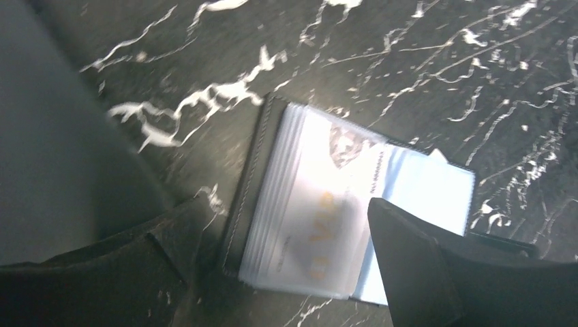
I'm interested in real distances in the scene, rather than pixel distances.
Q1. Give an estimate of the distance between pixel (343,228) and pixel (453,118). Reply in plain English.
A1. The straight-line distance between pixel (343,228) and pixel (453,118) is 119 mm.

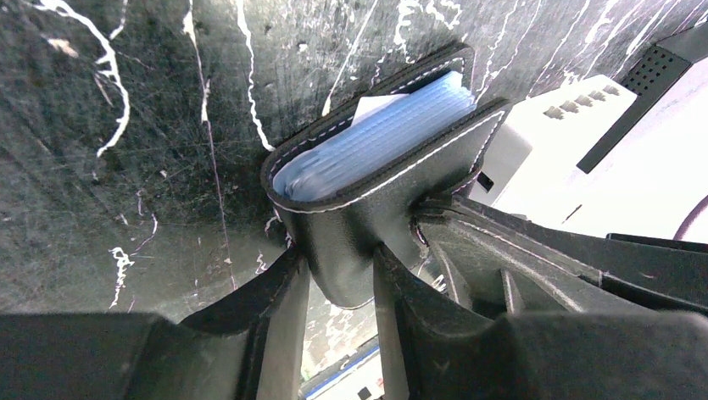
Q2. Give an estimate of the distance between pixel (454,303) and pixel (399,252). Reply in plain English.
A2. The straight-line distance between pixel (454,303) and pixel (399,252) is 69 mm.

